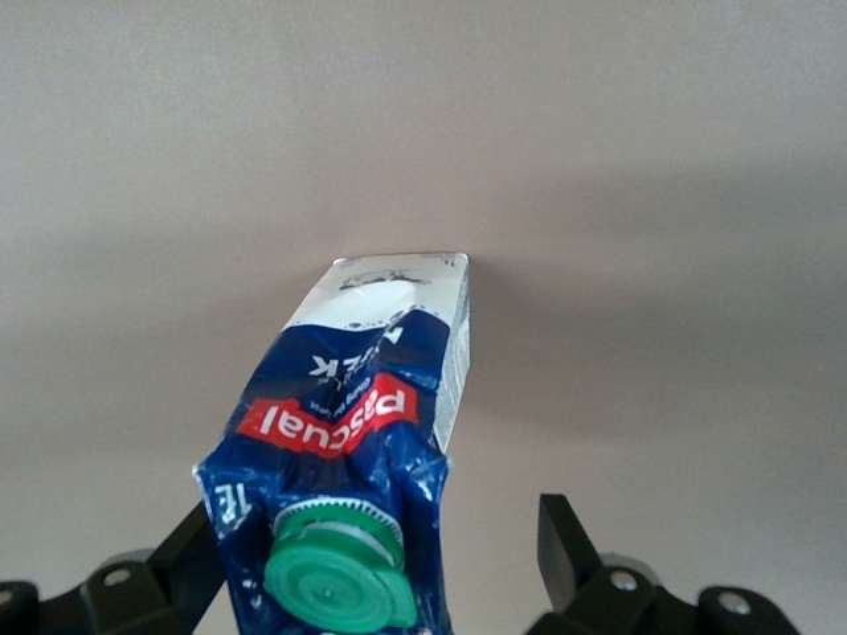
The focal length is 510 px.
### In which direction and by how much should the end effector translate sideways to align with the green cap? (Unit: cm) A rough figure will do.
left by 1 centimetre

